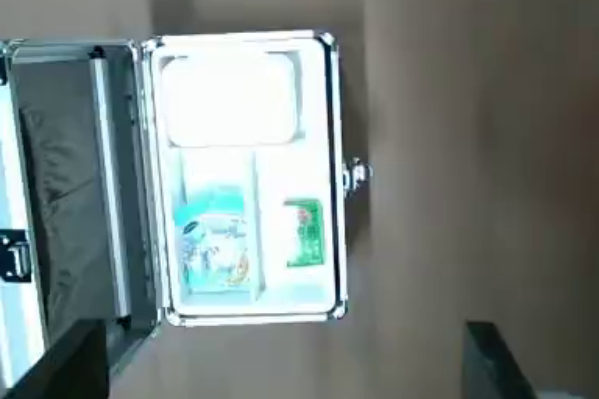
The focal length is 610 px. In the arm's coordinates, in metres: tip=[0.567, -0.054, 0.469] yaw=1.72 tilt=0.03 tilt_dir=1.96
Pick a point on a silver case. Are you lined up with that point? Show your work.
Silver case: pixel (169, 181)
Going straight down, the gripper lands at: (307, 142)
Offset right in the image ≈ -0.121 m
Offset up in the image ≈ -0.033 m
Image right, in the arm's axes = (cos(yaw), sin(yaw)) = (cos(1.72), sin(1.72)) = (-0.149, 0.989)
Image up, in the arm's axes = (-sin(yaw), cos(yaw)) = (-0.989, -0.149)
Move = offset right × image right + offset up × image up = -0.121 × (-0.149, 0.989) + (-0.033) × (-0.989, -0.149) = (0.051, -0.115) m
New position = tip + move = (0.567, -0.054) + (0.051, -0.115) = (0.618, -0.169) m
Length of the move = √(0.051² + (-0.115)²) = 0.126 m
Lined up (within 0.02 m)? 0.126 ≥ 0.02, so no
